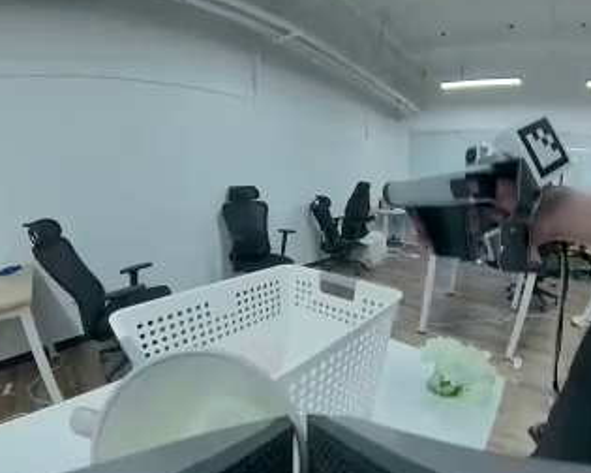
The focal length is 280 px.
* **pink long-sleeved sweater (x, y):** not in view
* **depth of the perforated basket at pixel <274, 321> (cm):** 55
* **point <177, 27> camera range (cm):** 231
